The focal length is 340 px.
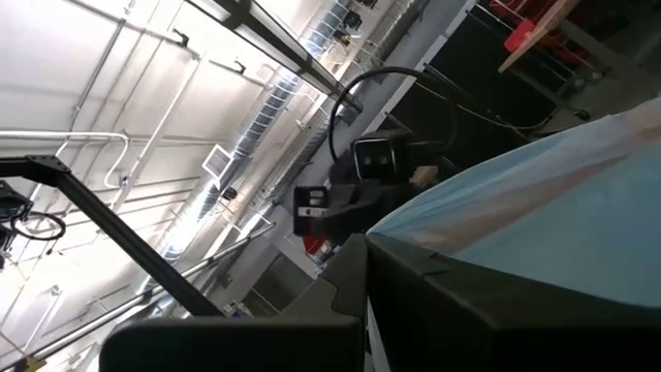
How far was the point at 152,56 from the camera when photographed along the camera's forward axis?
2.586m

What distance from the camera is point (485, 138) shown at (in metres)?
4.317

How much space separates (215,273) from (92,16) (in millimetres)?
4036

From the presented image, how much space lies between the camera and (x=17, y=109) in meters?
2.068

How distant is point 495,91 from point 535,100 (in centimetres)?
48.1

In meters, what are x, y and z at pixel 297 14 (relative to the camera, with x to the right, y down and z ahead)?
(-0.351, -1.800, 3.445)

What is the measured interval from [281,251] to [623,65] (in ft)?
14.940

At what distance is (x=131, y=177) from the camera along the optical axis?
10.571ft

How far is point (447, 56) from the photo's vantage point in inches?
180.28

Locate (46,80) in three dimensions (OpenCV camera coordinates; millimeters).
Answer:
(-1796, -684, 2084)

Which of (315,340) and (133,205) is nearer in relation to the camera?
(315,340)

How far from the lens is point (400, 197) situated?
297 millimetres

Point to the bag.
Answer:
(537, 208)

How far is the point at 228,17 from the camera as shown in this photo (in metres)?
1.785

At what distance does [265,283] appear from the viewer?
17.122ft

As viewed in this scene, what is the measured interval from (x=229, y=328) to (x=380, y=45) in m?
5.314

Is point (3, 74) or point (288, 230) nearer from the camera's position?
point (3, 74)

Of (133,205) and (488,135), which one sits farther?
(488,135)
